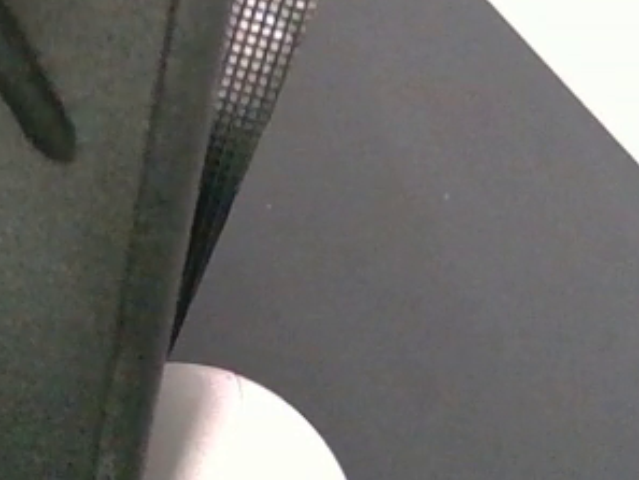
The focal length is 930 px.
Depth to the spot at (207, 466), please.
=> about 10.1 centimetres
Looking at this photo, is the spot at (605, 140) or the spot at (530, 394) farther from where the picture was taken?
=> the spot at (605, 140)
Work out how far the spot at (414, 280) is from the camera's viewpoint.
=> about 49.9 centimetres
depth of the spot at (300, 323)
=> about 44.3 centimetres
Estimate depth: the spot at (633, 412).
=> about 52.6 centimetres
